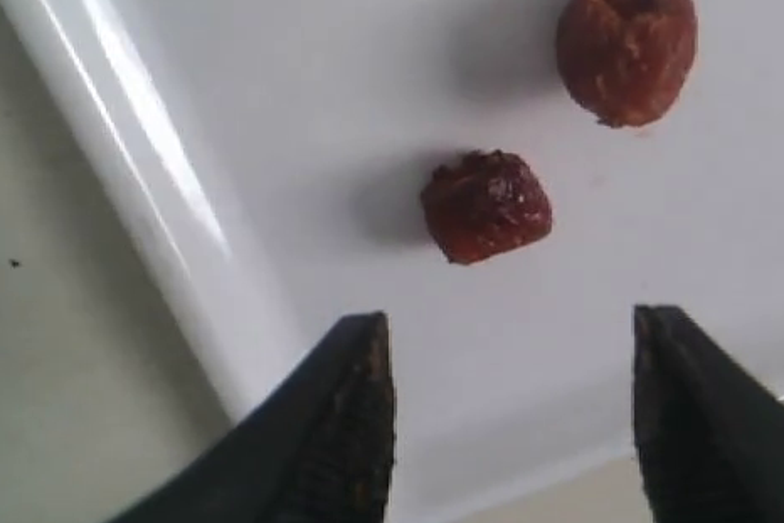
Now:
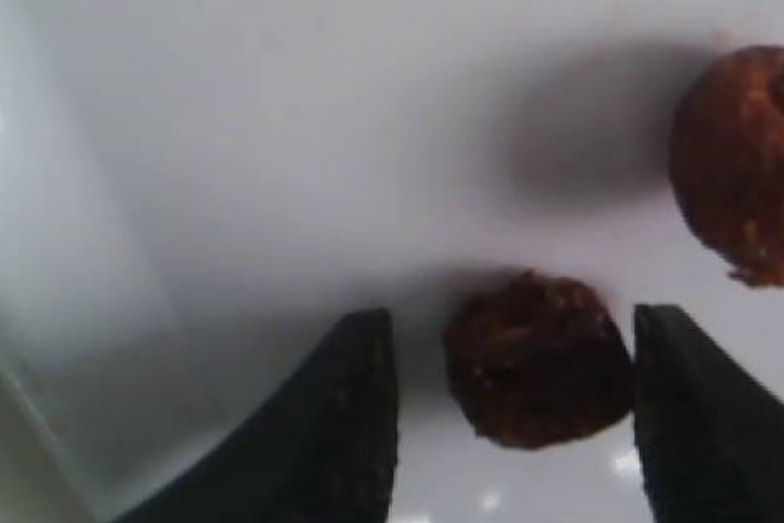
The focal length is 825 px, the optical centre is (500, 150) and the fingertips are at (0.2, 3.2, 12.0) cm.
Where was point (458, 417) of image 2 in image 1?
[435, 251]
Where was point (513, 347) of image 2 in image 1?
[464, 185]
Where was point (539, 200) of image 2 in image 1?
[476, 98]
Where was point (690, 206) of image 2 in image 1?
[570, 82]
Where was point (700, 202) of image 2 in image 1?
[574, 78]
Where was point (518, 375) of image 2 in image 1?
[469, 207]
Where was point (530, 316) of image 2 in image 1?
[475, 170]
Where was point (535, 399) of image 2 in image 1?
[482, 218]
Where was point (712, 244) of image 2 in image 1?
[585, 104]
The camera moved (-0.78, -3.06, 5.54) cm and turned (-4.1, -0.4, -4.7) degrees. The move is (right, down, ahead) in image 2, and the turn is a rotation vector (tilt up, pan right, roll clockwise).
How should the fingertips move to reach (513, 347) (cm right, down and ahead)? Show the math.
Same point in image 1: (464, 185)
Lens distortion: small
Without the rotation = (464, 185) rotated by (4.1, 0.4, 4.7) degrees = (469, 123)
Shift in y = 123 − 347 = -224 px
Pixels from centre = 123 − 150 = -27 px
Depth = (focal length × move down − pixels from centre × move ahead) / shift = (825 × (-3.06) − (-27) × 5.54) / (-224) = (-2524.5 − (-149.58)) / (-224) = -2374.92 / (-224) = 10.6 cm
Right of the camera = (x − centre x) × depth / focal length = (513 − 500) × 10.6 / 825 = 0.2 cm
Down from the camera = (y − centre y) × depth / focal length = (347 − 150) × 10.6 / 825 = 2.5 cm
From the fingertips = (right, down, depth) − fingertips = (0.2, 2.5, 10.6) − (0.2, 3.2, 12.0) = (0.0, -0.7, -1.4) cm
Between the fingers? maybe
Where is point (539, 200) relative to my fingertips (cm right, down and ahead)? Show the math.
Same point in image 1: (476, 98)
Lens distortion: small
Without the rotation = (476, 98) rotated by (4.1, 0.4, 4.7) degrees = (488, 37)
Shift in y = 37 − 200 = -163 px
Pixels from centre = 37 − 150 = -113 px
Depth = (focal length × move down − pixels from centre × move ahead) / shift = (825 × (-3.06) − (-113) × 5.54) / (-163) = (-2524.5 − (-626.02)) / (-163) = -1898.48 / (-163) = 11.6 cm
Right of the camera = (x − centre x) × depth / focal length = (539 − 500) × 11.6 / 825 = 0.5 cm
Down from the camera = (y − centre y) × depth / focal length = (200 − 150) × 11.6 / 825 = 0.7 cm
From the fingertips = (right, down, depth) − fingertips = (0.5, 0.7, 11.6) − (0.2, 3.2, 12.0) = (0.3, -2.5, -0.4) cm
Between the fingers? no
